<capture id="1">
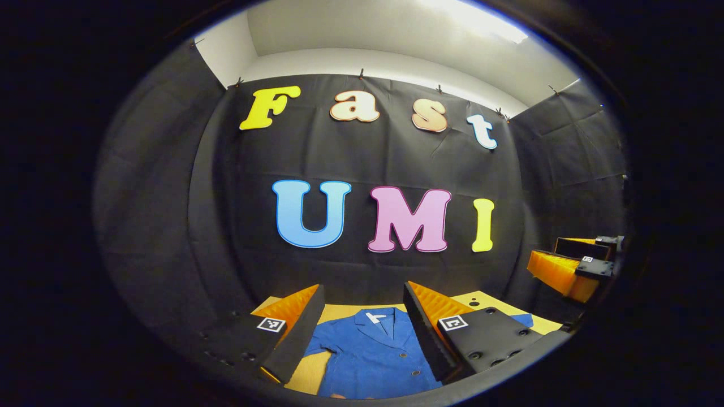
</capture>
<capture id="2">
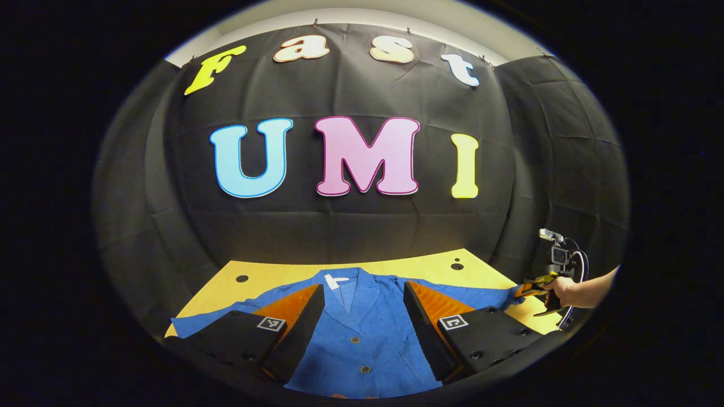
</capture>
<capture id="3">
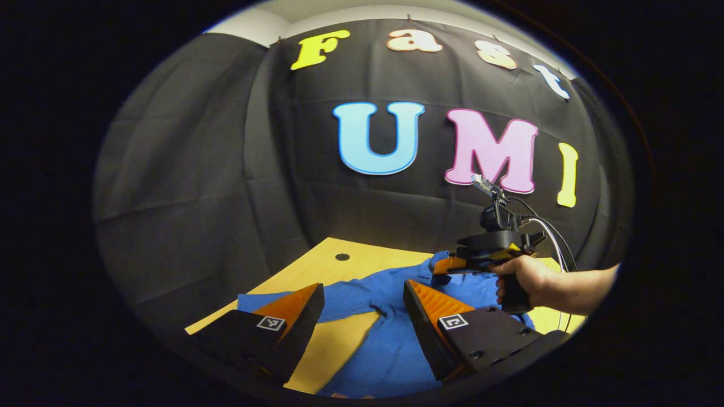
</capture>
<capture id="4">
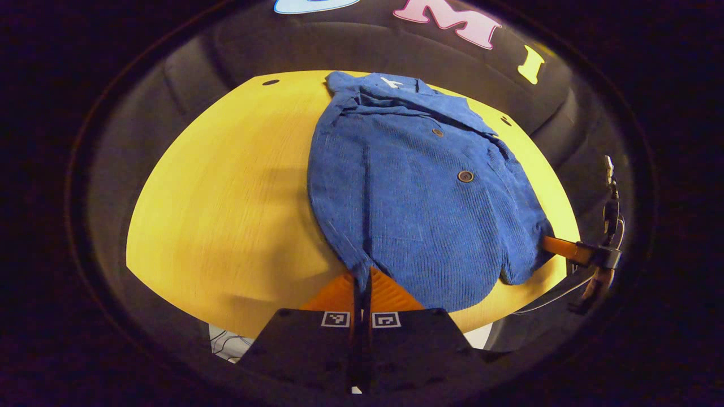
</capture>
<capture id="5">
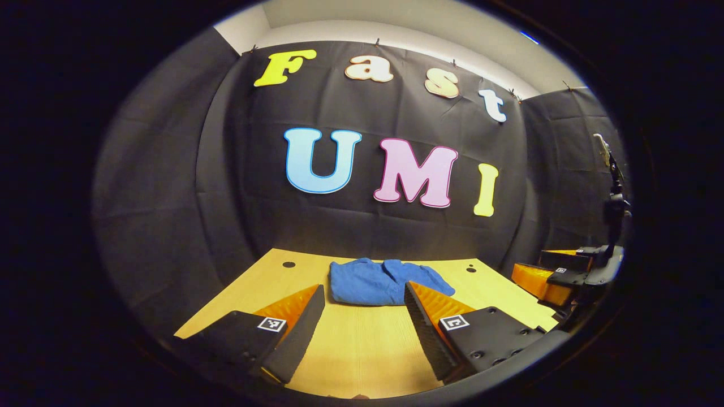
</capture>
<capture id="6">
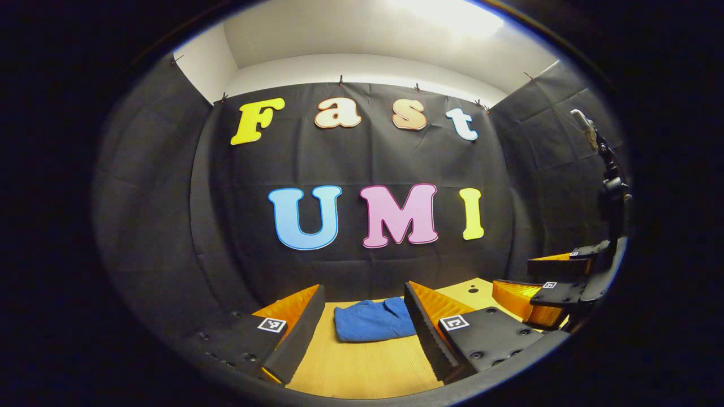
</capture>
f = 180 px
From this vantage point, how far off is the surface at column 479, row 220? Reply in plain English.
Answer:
Roughly 79.9 centimeters from the viewpoint.
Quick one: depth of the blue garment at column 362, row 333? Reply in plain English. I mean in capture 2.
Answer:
32.4 centimeters or so.
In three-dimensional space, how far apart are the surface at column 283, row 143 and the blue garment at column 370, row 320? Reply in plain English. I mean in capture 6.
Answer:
About 97.1 centimeters, straight-line.
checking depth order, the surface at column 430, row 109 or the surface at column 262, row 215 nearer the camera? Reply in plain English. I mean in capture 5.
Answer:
It looks like the surface at column 430, row 109 is nearer.
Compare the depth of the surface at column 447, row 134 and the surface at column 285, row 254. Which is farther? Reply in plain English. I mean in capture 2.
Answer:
The surface at column 285, row 254 is deeper.
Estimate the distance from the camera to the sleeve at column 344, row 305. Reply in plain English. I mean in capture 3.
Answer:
Around 41.6 centimeters.
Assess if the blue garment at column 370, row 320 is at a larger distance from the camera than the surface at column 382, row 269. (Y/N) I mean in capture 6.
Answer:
N
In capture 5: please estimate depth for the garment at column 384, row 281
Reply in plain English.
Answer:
About 57.4 centimeters from the camera.
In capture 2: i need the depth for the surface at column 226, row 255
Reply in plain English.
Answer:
Approximately 64.1 centimeters.
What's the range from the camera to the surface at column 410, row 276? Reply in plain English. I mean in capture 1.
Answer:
About 72.9 centimeters from the camera.
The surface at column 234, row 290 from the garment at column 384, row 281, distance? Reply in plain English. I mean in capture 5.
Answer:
Roughly 50.4 centimeters in a straight line.
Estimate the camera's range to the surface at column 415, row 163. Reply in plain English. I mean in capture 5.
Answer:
Around 72.9 centimeters.
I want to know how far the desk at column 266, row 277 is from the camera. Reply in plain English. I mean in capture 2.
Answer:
About 60.7 centimeters from the camera.
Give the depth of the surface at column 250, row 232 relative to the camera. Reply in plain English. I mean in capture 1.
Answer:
About 70.4 centimeters.
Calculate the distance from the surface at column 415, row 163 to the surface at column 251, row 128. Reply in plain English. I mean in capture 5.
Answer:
About 79.4 centimeters.
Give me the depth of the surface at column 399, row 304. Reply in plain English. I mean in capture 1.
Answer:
Maybe 73.3 centimeters.
